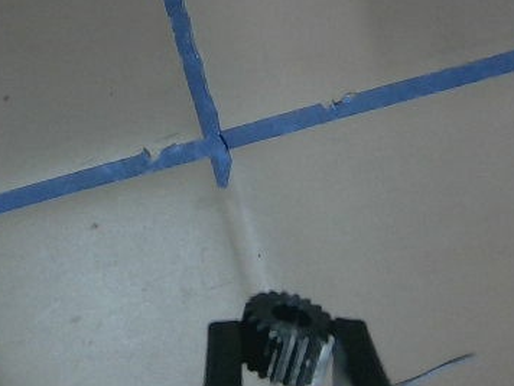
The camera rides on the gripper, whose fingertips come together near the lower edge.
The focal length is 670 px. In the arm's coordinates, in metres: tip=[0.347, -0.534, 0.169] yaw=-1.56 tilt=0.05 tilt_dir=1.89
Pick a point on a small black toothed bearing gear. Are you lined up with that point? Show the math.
Small black toothed bearing gear: pixel (283, 327)
Where the gripper would land: (287, 368)
Gap right in the image ≈ -0.001 m
Gap up in the image ≈ 0.014 m
Image right, in the arm's axes = (cos(yaw), sin(yaw)) = (cos(-1.56), sin(-1.56)) = (0.011, -1.000)
Image up, in the arm's axes = (-sin(yaw), cos(yaw)) = (1.000, 0.011)
Move = gap right × image right + gap up × image up = -0.001 × (0.011, -1.000) + 0.014 × (1.000, 0.011) = (0.014, 0.001) m
Goal = tip + move = (0.347, -0.534) + (0.014, 0.001) = (0.361, -0.533) m
Length of the move = √(0.014² + 0.001²) = 0.014 m
Lined up (within 0.02 m)? 0.014 < 0.02, so yes
